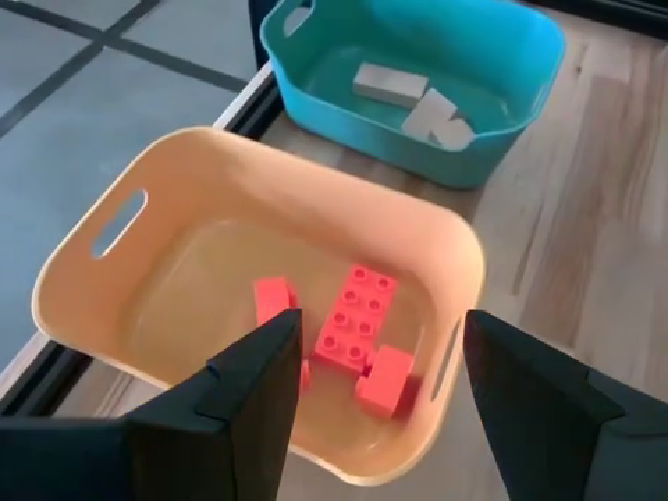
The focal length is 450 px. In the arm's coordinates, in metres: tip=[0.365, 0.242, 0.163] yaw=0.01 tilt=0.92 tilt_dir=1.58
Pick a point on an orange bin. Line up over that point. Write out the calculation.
Orange bin: pixel (167, 265)
Spot straight below the gripper: (366, 449)
Offset right in the picture ~ -0.131 m
Offset up in the picture ~ 0.112 m
Picture right, in the arm's axes = (cos(yaw), sin(yaw)) = (cos(0.01), sin(0.01)) = (1.000, 0.010)
Picture up, in the arm's axes = (-sin(yaw), cos(yaw)) = (-0.010, 1.000)
Move = offset right * picture right + offset up * picture up = -0.131 * (1.000, 0.010) + 0.112 * (-0.010, 1.000) = (-0.132, 0.111) m
New position = tip + move = (0.365, 0.242) + (-0.132, 0.111) = (0.233, 0.353) m
Distance to move = sqrt((-0.132)**2 + 0.111**2) = 0.172 m
Lined up before moving (within 0.02 m)? 0.172 >= 0.02, so no
